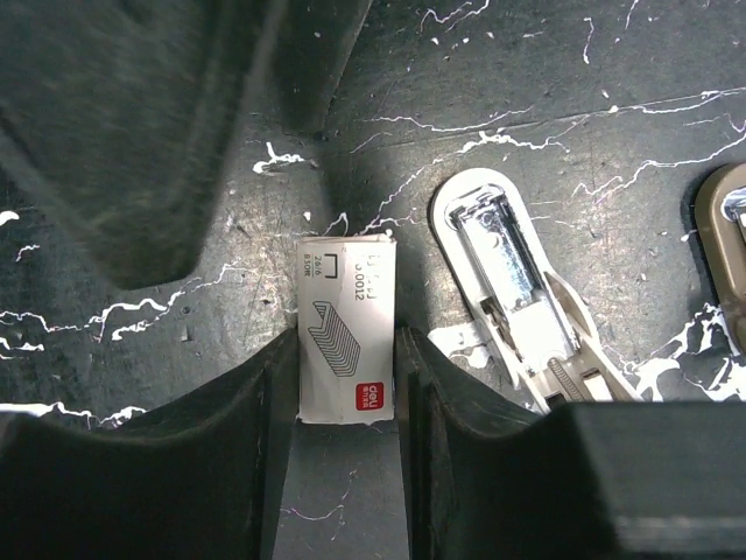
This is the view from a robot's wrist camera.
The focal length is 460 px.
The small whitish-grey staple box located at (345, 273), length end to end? 2.2 inches
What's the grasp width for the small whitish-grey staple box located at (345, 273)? 1.1 inches
